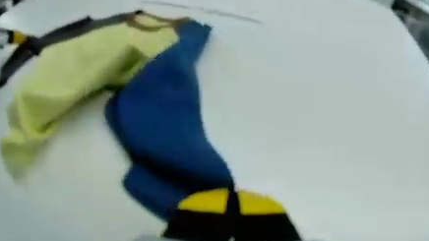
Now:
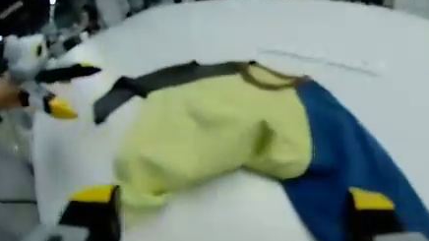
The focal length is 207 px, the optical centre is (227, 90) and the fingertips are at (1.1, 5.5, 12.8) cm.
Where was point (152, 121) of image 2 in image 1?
[40, 70]
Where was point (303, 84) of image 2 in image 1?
[182, 24]
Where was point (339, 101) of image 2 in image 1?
[213, 40]
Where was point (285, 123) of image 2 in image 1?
[149, 51]
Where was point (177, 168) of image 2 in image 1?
[53, 98]
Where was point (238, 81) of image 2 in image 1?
[123, 27]
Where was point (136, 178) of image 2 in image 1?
[22, 118]
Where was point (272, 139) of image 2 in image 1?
[135, 63]
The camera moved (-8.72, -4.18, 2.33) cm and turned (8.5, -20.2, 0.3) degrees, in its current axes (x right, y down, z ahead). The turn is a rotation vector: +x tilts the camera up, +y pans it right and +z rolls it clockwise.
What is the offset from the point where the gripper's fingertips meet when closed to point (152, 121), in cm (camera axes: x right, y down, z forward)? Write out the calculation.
Match in image 1: (40, 70)
Lens distortion: too large to triangulate
Depth by eye ≈ 31.1 cm
Right of the camera ≈ -11.9 cm
Down from the camera ≈ 4.9 cm
From the fingertips = (right, down, depth) − fingertips = (-11.9, 4.9, 31.1) − (1.1, 5.5, 12.8) = (-13.0, -0.6, 18.3) cm
Between the fingers? no
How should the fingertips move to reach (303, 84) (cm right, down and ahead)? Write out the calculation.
Match in image 1: (182, 24)
Lens distortion: too large to triangulate
Depth by eye ≈ 32.9 cm
Right of the camera ≈ 12.8 cm
Down from the camera ≈ -1.1 cm
From the fingertips = (right, down, depth) − fingertips = (12.8, -1.1, 32.9) − (1.1, 5.5, 12.8) = (11.7, -6.6, 20.1) cm
Between the fingers? no
